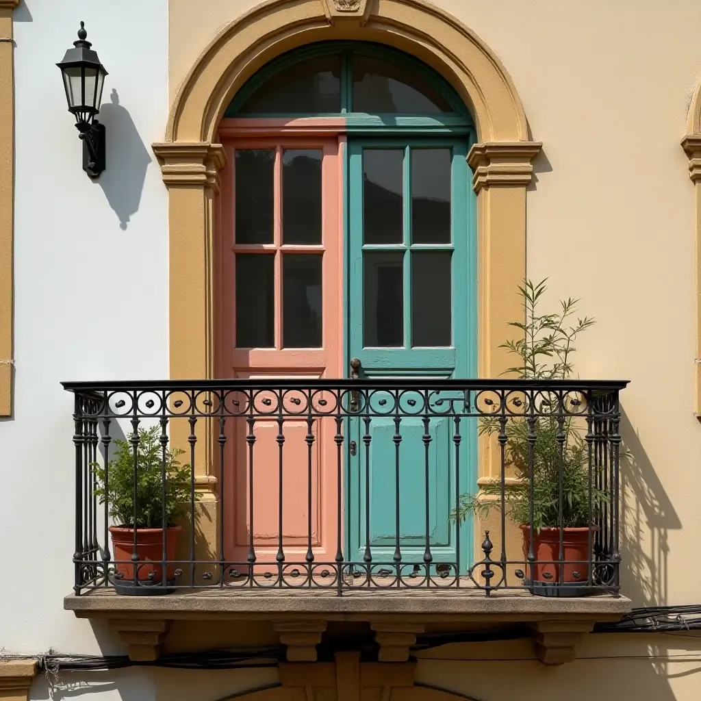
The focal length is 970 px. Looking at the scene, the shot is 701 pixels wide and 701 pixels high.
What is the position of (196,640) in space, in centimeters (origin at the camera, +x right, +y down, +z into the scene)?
(-87, 163, 546)

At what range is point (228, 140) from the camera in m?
5.85

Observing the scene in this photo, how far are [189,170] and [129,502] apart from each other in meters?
1.89

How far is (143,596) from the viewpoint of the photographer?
4973 mm

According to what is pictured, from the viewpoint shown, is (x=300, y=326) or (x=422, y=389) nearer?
(x=422, y=389)

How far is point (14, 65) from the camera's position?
5.61 meters

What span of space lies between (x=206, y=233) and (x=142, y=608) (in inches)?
82.0

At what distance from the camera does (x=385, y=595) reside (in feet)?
16.2

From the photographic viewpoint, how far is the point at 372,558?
5641 mm

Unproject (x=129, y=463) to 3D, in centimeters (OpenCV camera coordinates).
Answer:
(-117, 59, 512)

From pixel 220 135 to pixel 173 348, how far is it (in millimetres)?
1330

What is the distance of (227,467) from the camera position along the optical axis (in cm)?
571

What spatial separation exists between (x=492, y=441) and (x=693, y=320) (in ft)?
4.39

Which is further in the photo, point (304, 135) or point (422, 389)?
point (304, 135)

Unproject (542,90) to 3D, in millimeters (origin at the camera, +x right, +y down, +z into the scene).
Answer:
(1106, -1496, 5594)

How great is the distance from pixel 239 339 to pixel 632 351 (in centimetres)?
229

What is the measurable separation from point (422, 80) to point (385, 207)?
0.81 meters

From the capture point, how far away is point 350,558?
5656 mm

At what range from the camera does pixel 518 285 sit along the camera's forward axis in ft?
18.1

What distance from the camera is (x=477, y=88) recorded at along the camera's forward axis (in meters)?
5.59
